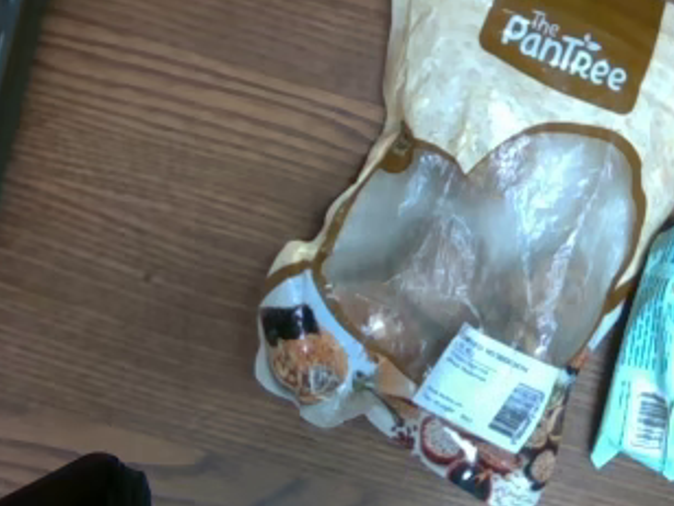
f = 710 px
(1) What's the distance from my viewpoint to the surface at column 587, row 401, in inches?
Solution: 11.8in.
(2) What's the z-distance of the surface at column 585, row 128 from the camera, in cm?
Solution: 27.0cm.
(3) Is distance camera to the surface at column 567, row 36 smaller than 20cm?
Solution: No.
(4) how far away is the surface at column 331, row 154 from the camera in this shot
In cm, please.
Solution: 31.2cm.
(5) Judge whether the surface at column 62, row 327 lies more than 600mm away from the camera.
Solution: No.
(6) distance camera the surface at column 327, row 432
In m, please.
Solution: 0.312m.
